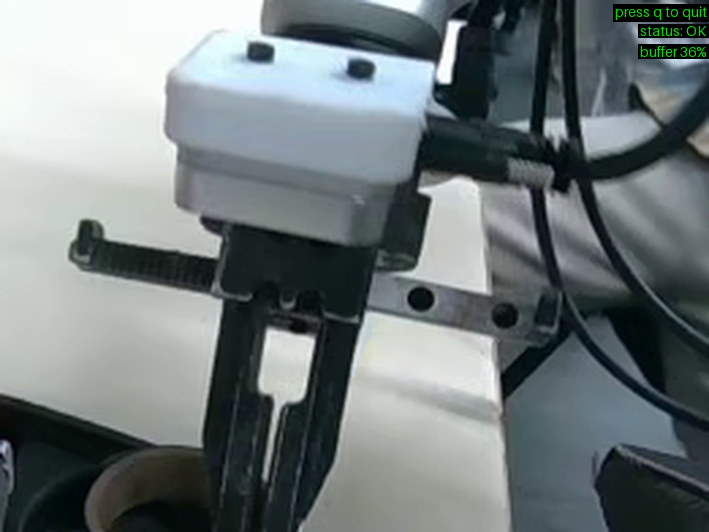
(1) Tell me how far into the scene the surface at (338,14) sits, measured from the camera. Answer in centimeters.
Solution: The distance between the lens and the surface at (338,14) is 26.0 cm.
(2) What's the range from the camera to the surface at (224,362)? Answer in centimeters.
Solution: The surface at (224,362) sits 26.6 cm from the camera.
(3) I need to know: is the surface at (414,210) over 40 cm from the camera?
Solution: no
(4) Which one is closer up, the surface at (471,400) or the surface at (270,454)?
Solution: Of the surface at (471,400) and the surface at (270,454), the one in front from the camera's view is the surface at (270,454).
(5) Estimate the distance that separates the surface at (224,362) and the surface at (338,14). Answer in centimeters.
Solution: The distance separating the surface at (224,362) and the surface at (338,14) is roughly 8.6 cm.
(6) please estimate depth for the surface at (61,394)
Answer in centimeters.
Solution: The range from the camera to the surface at (61,394) is 35.7 cm.
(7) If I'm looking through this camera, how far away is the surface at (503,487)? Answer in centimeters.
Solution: From the lens, the surface at (503,487) is about 37.6 cm away.
